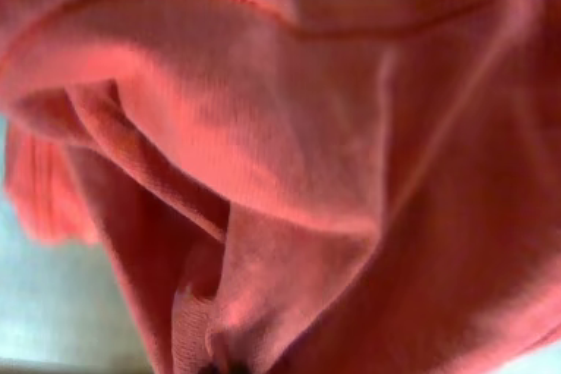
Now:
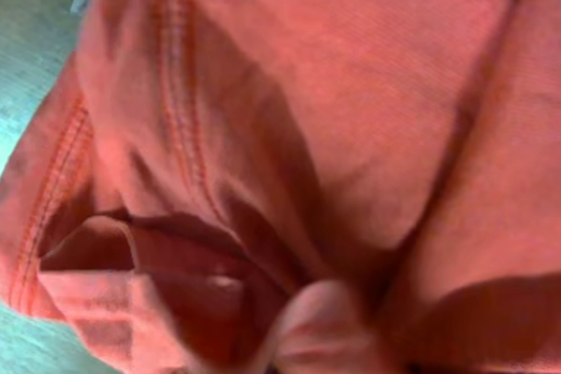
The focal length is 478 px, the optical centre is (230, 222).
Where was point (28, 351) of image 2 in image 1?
[30, 273]
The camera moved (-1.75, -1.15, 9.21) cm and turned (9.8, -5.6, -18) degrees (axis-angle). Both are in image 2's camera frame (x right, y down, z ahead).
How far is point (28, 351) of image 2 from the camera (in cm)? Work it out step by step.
Same point in image 1: (30, 273)
Lens distortion: small
Without the rotation = (30, 273) rotated by (-9.8, 5.6, 18) degrees = (60, 296)
Parallax in y = 296 − 351 = -55 px
Pixels from centre = 296 − 222 = 74 px
Depth = (focal length × move down − pixels from centre × move ahead) / parallax = (478 × (-1.15) − 74 × 9.21) / (-55) = (-549.7 − 681.54) / (-55) = -1231.24 / (-55) = 22.4 cm
